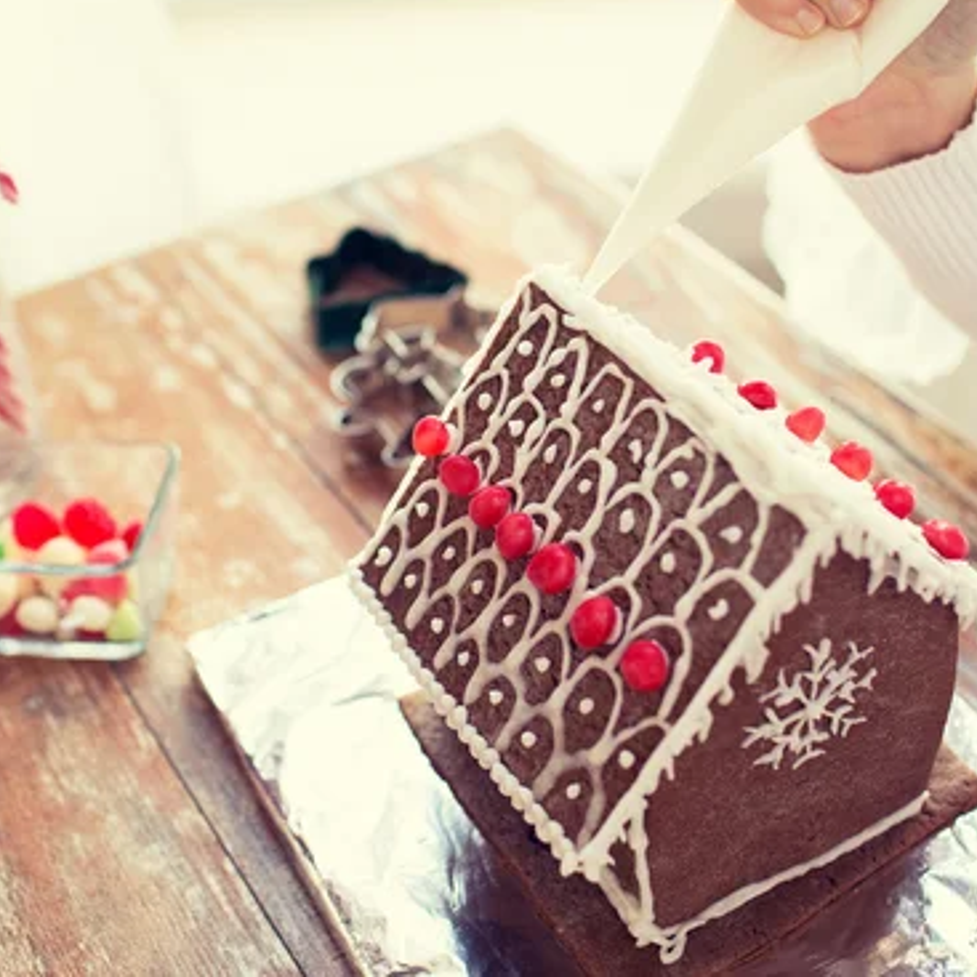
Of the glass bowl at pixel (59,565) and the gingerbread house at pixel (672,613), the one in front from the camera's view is the gingerbread house.
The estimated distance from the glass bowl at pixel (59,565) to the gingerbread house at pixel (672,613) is 30 cm.
